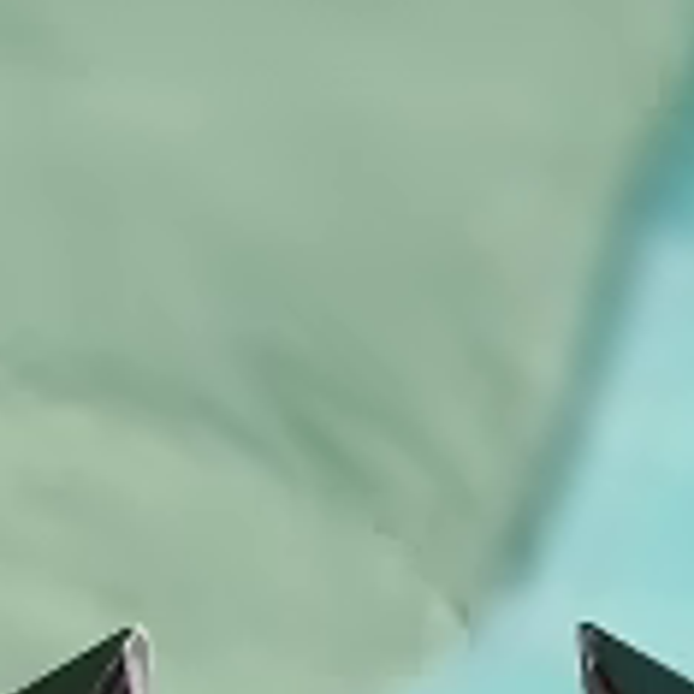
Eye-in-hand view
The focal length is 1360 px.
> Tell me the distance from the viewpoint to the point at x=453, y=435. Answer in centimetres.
24.2
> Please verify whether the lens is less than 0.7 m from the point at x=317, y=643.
yes
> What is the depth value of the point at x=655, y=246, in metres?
0.216
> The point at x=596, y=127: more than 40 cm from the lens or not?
no
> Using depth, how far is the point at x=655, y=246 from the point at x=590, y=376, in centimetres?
2.5
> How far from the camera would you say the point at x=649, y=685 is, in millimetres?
149
